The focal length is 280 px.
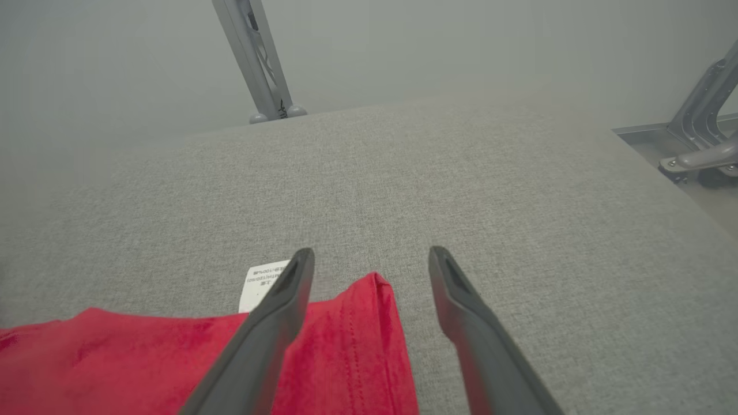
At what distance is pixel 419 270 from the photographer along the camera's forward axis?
0.521ft

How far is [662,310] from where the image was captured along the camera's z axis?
0.455ft

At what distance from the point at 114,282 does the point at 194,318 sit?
7.3 cm

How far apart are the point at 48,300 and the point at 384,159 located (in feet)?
0.787

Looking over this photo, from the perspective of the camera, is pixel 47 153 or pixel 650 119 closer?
pixel 47 153

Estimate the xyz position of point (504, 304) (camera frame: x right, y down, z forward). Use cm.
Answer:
(7.0, 5.1, 14.5)

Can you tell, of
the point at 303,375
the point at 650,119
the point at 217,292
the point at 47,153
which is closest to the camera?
the point at 303,375

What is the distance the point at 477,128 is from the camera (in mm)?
255

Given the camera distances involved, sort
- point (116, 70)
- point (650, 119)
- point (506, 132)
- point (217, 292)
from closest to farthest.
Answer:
1. point (217, 292)
2. point (506, 132)
3. point (116, 70)
4. point (650, 119)

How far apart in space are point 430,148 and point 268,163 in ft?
0.452

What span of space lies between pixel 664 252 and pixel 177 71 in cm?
67.4

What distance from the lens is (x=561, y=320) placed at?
139 millimetres

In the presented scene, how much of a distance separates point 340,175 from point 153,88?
20.24 inches

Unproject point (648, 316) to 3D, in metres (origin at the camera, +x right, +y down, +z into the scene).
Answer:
(0.143, 0.056, 0.138)

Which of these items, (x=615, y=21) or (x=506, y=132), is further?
(x=615, y=21)

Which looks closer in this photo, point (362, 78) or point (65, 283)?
point (65, 283)

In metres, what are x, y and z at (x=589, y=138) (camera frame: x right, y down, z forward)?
(0.192, -0.058, 0.240)

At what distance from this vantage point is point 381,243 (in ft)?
0.564

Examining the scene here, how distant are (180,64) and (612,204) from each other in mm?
634

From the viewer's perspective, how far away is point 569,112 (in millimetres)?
271

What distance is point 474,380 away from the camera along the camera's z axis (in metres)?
0.065

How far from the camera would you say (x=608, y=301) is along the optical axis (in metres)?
0.144

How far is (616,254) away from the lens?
162mm
